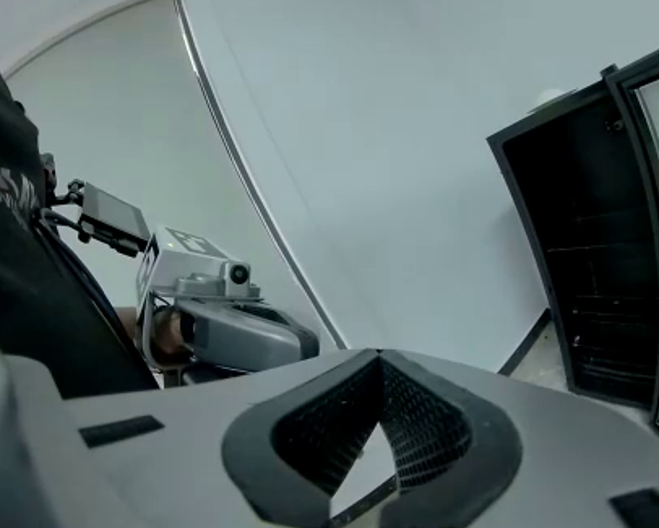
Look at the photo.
For this image, determine the depth of the point at (309, 413). Use a full sentence.

The image puts the point at (309, 413) at a depth of 73 mm.

How far is the point at (403, 216) from me, looking through this camera? Use a full sentence.

Along the camera's viewing axis, the point at (403, 216) is 784 mm out.

Estimate depth: the point at (447, 411). Use a full sentence.

Looking through the camera, the point at (447, 411) is about 65 mm away.

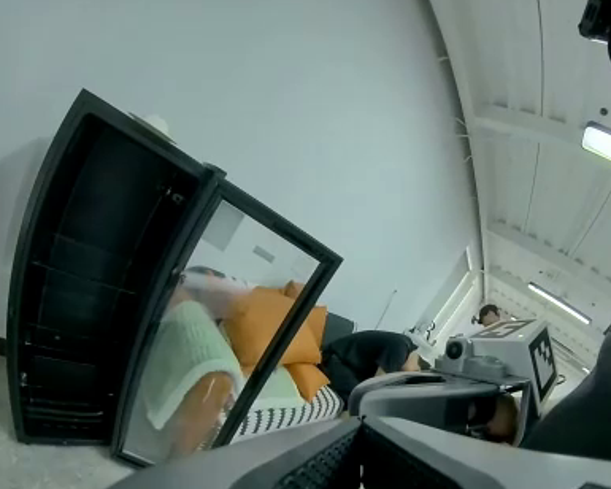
For this image, determine the depth of the point at (189, 218). Use a full sentence.

The image puts the point at (189, 218) at a depth of 515 mm.

How far is the point at (178, 294) from me, looking through this camera? Use a full sentence.

Along the camera's viewing axis, the point at (178, 294) is 567 mm out.

Estimate depth: the point at (426, 462). Use a full sentence.

Looking through the camera, the point at (426, 462) is about 46 mm away.

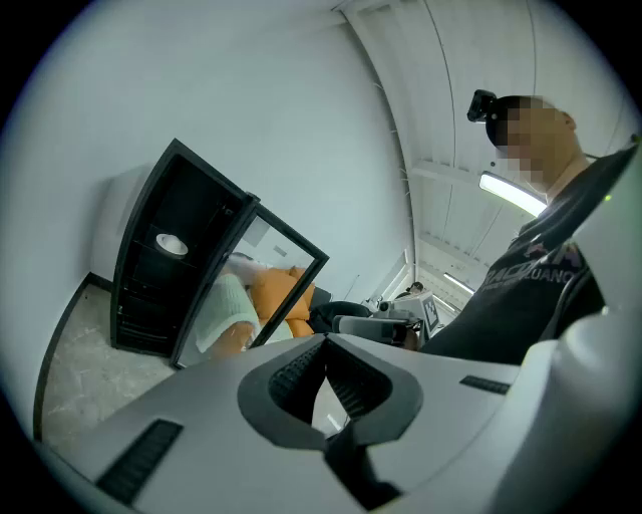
For this image, determine the depth of the point at (319, 261). Use a full sentence.

The image puts the point at (319, 261) at a depth of 643 mm.

How far is the point at (427, 310) from me, looking through this camera? Use a full sentence.

Along the camera's viewing axis, the point at (427, 310) is 209 mm out.

Estimate depth: the point at (431, 322). Use a full sentence.

Looking through the camera, the point at (431, 322) is about 207 mm away.

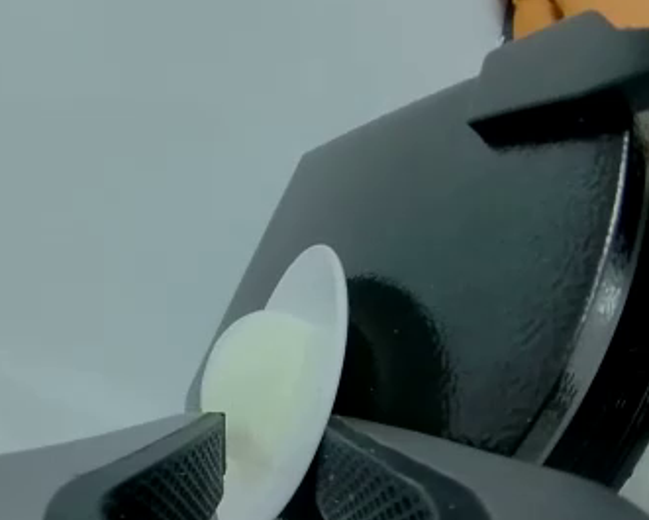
For this image, determine the depth of the point at (149, 367). Use a full sentence.

The image puts the point at (149, 367) at a depth of 401 mm.

How far is the point at (55, 387) from me, looking through this camera? Use a full sentence.

Along the camera's viewing axis, the point at (55, 387) is 350 mm out.

Estimate depth: the point at (51, 293). Use a full sentence.

Looking through the camera, the point at (51, 293) is about 332 mm away.

